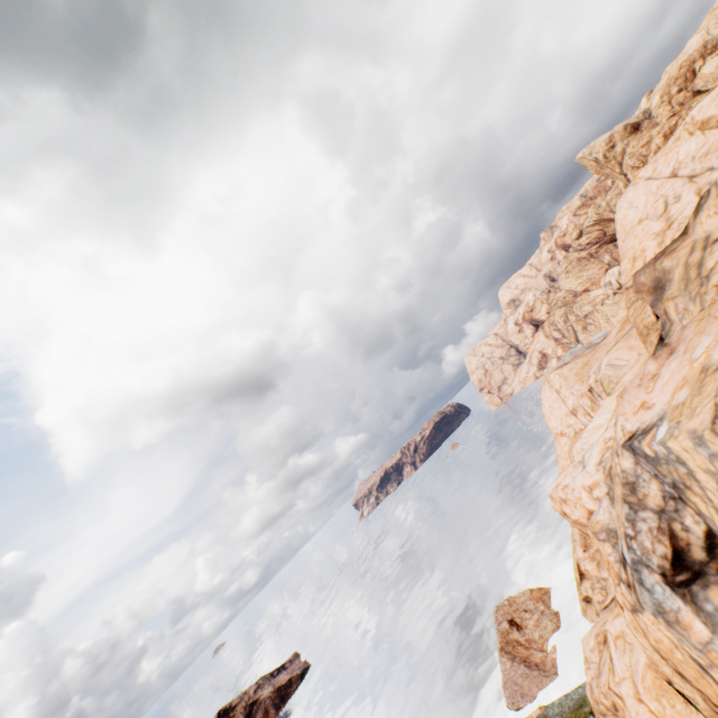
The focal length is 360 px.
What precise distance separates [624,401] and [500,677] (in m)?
44.7

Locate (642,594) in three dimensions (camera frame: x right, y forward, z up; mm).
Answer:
(8421, 10672, -6987)

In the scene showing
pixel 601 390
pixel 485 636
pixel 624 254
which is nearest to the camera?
pixel 601 390

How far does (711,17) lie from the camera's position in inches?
3115

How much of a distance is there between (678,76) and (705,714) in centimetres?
11650

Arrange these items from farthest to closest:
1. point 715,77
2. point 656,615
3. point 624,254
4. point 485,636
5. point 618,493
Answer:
1. point 715,77
2. point 485,636
3. point 624,254
4. point 618,493
5. point 656,615

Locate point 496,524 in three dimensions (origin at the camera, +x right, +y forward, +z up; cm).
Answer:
(2742, 7162, -3301)

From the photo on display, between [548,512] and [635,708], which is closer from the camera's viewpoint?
[635,708]

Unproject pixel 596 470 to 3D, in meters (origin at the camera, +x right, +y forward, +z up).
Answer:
(10.10, 15.28, -4.75)

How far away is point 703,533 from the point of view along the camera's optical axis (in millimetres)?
9562

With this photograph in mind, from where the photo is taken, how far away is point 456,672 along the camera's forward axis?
46469mm

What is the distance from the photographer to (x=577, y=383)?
32.8m

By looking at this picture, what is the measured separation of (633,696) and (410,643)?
51.9 metres

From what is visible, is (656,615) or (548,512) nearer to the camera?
(656,615)

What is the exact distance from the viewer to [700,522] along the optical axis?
9617mm

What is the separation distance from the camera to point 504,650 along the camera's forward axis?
4000cm

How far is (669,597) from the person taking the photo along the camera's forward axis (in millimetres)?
9984

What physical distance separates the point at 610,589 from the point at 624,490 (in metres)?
29.8

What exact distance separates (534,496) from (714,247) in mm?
62106

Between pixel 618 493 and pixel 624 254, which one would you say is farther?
pixel 624 254

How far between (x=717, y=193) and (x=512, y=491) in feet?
239

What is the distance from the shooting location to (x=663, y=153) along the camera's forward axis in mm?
29188

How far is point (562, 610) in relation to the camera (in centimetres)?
4072
